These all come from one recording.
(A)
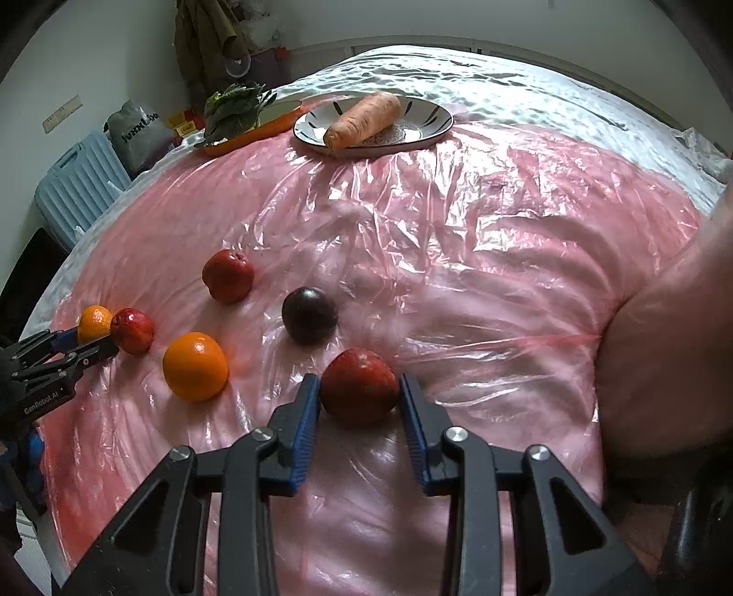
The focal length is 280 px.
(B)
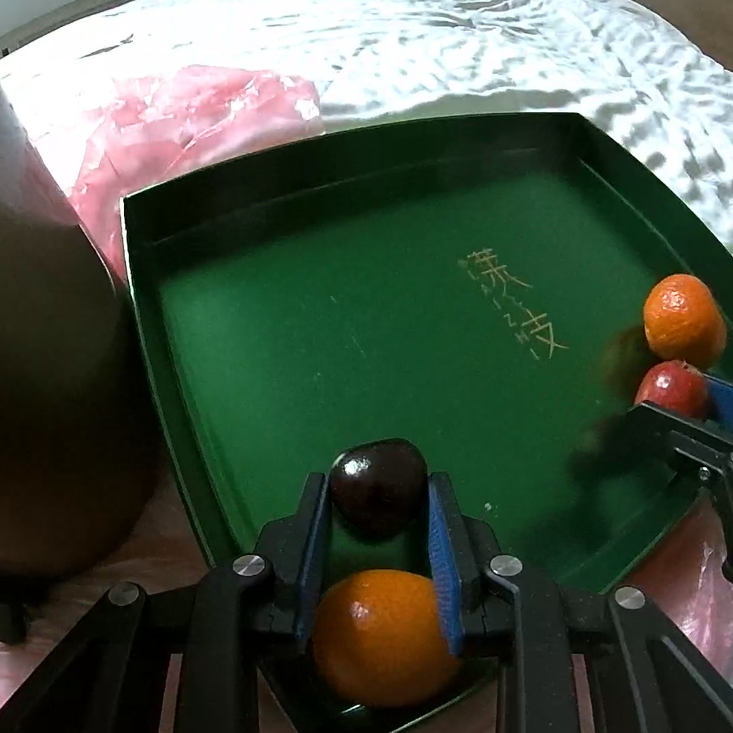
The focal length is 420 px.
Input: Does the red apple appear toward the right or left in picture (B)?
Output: right
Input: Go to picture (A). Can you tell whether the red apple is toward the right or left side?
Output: left
